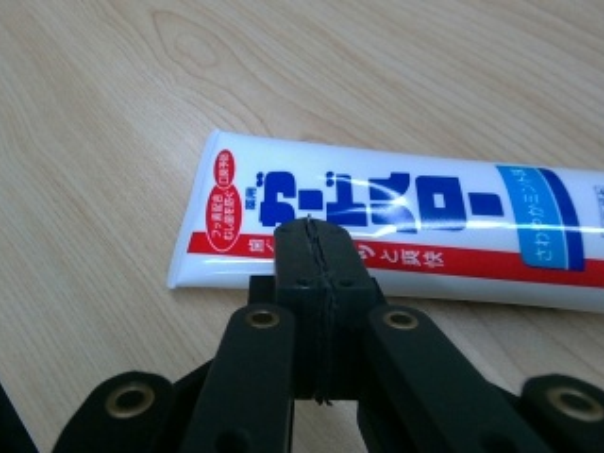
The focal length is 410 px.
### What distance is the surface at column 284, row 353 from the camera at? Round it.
6 centimetres.

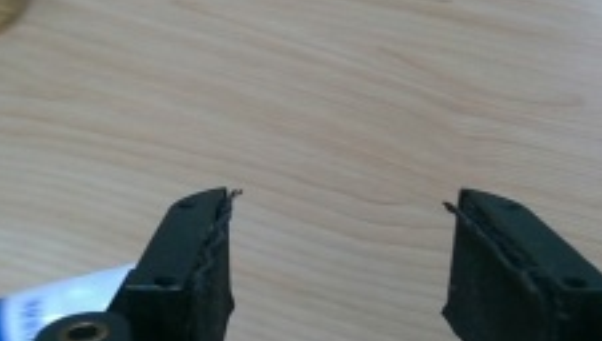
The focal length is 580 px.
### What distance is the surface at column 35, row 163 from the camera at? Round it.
24 centimetres.

